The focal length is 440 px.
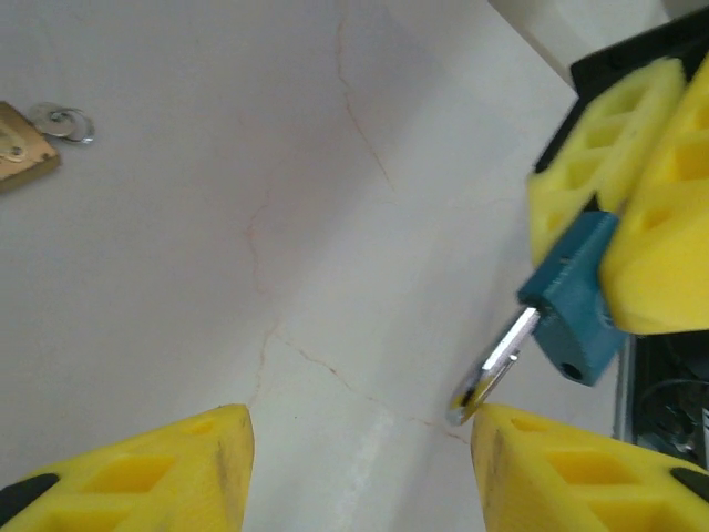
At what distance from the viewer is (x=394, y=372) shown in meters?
0.22

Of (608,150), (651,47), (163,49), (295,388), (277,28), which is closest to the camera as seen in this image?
(608,150)

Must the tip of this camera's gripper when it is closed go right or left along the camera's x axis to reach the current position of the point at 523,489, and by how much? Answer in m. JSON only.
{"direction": "right", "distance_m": 0.024}

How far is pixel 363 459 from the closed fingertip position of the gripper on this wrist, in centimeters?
11.2

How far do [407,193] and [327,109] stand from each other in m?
0.07

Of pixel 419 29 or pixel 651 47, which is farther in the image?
pixel 419 29

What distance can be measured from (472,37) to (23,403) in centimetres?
43.3

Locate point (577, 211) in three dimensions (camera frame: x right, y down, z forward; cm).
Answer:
(4.7, -1.2, 9.2)

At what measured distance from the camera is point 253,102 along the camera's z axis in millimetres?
240

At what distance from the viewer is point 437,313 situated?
249mm

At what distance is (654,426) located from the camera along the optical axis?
302mm

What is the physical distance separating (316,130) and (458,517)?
0.714ft

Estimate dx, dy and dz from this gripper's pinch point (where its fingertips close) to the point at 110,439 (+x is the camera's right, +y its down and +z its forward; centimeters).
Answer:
(-8.6, 2.5, 5.6)

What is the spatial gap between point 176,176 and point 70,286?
67 millimetres

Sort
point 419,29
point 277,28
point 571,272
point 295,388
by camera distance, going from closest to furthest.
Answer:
point 571,272 < point 295,388 < point 277,28 < point 419,29

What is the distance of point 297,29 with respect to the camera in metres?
0.28

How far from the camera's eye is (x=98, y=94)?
195mm

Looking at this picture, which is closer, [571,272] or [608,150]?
[571,272]

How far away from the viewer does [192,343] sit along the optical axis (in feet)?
0.57

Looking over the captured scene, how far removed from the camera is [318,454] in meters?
0.18

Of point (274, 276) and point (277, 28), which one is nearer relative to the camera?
point (274, 276)

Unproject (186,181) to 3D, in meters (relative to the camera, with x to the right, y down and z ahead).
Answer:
(-0.078, -0.039, 0.201)

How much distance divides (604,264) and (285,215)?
0.17m

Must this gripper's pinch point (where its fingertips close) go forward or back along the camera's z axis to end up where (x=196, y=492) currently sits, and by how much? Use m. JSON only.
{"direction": "back", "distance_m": 0.028}

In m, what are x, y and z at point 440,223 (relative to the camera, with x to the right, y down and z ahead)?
(0.055, -0.027, 0.280)

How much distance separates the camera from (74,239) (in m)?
0.17

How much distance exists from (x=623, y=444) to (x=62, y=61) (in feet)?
0.80
